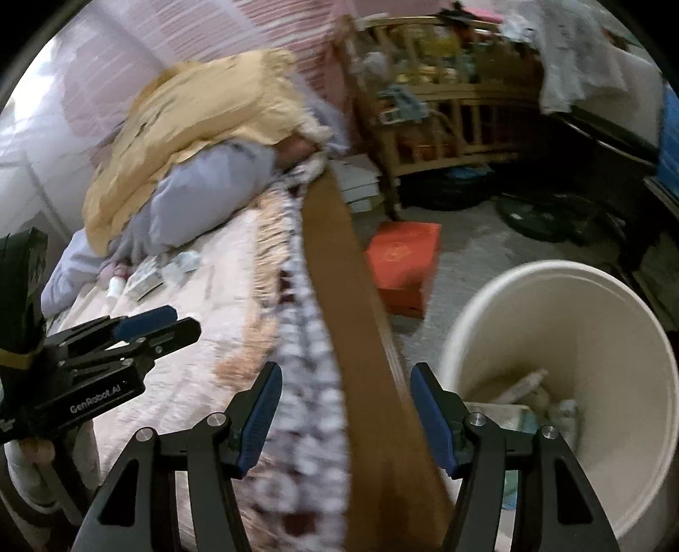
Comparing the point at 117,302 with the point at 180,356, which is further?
the point at 117,302

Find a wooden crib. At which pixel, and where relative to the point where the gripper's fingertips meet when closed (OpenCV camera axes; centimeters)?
(446, 119), offset (37.4, -69.1, 59.2)

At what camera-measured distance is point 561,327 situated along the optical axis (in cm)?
22.3

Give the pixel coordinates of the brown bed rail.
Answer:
[340,255]

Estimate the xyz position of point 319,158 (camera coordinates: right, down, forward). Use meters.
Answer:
(-0.042, -0.272, 0.445)

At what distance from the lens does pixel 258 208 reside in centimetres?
37.8

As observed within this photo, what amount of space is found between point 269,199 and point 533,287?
371 mm

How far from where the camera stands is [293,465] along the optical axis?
142 mm

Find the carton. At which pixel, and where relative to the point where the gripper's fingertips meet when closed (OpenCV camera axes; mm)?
(144, 278), offset (-372, -80, 262)

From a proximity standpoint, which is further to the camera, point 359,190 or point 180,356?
point 359,190

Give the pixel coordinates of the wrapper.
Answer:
(183, 261)

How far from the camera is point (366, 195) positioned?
3.344 feet

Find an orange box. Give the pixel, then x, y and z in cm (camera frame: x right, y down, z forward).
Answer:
[403, 263], at (17.8, -10.8, 73.5)

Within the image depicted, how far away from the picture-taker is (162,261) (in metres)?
0.410

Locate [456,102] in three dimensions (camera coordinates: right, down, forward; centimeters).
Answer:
(41.1, -71.0, 66.9)

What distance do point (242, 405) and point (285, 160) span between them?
0.437 m

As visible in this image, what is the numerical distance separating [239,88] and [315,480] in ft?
1.808

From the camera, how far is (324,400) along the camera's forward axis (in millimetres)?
168

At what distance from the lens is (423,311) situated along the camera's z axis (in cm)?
71.6

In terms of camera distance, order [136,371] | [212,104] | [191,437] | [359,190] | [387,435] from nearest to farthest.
[191,437] < [136,371] < [387,435] < [212,104] < [359,190]

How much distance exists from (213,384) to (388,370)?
153mm

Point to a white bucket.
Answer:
(594,297)

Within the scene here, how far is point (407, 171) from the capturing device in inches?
35.07
